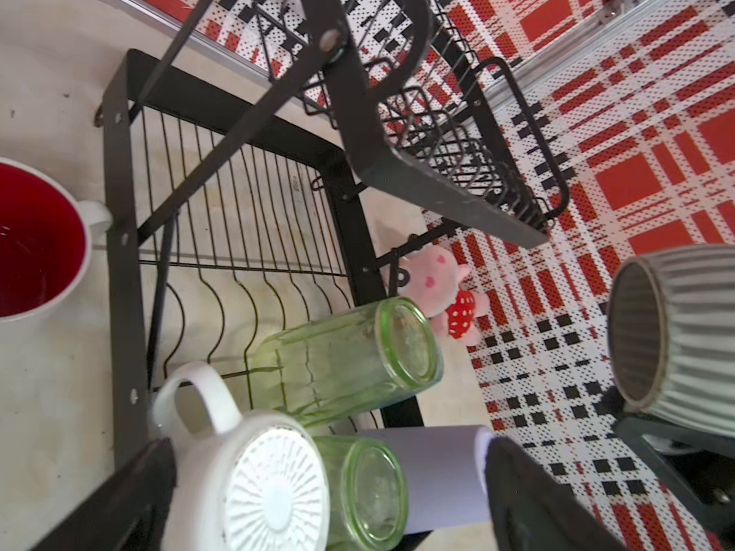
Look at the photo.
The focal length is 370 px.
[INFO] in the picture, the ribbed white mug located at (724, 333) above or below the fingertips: Above.
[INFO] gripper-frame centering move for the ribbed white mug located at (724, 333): Right by 0.192m / down by 0.027m.
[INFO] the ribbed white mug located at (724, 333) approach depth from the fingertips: 0.080m.
